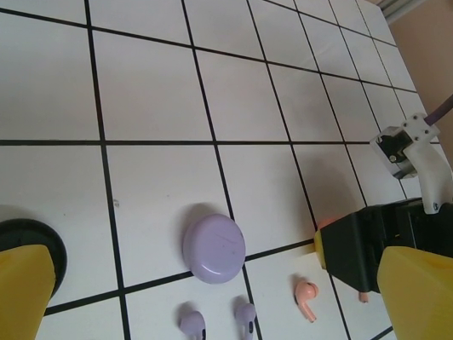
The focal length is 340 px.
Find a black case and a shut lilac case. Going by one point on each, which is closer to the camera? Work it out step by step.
Black case: pixel (13, 235), depth ≈ 17.8 cm
Shut lilac case: pixel (213, 246), depth ≈ 23.6 cm
Comparison: 17.8 < 23.6
Closer: black case
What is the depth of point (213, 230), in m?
0.241
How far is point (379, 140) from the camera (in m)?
0.286
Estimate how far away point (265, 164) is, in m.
0.324
